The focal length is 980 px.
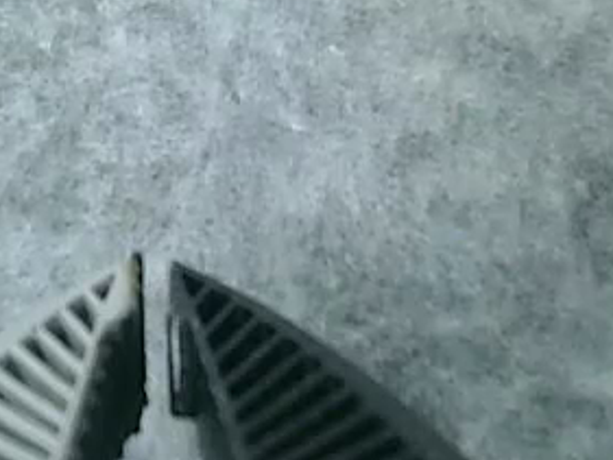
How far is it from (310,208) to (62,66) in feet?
0.192

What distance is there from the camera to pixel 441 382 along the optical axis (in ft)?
0.587

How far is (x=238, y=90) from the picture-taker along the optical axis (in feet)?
0.640

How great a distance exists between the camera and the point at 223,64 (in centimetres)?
19.6

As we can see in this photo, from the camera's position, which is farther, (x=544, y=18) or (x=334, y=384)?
(x=544, y=18)

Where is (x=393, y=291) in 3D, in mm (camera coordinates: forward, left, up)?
(184, -16, -11)

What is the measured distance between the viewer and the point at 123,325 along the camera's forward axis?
117 mm

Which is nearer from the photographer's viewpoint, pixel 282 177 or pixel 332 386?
pixel 332 386

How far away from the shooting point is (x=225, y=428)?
0.330 ft

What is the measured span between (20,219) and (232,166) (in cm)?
4.2

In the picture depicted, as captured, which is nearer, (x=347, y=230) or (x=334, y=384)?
(x=334, y=384)

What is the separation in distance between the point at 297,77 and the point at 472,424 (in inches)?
2.89

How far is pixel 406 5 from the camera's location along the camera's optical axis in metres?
0.202

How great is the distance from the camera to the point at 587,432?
7.00 inches

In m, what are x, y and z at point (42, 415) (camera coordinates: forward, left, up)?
(0.100, 0.027, -0.019)

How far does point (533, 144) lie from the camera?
19.3 cm

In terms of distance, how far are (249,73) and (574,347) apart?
80 millimetres

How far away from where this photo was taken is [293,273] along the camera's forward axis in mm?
183

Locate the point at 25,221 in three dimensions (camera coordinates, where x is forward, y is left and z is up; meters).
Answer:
(0.186, 0.054, 0.002)

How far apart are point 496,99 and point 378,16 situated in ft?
0.097
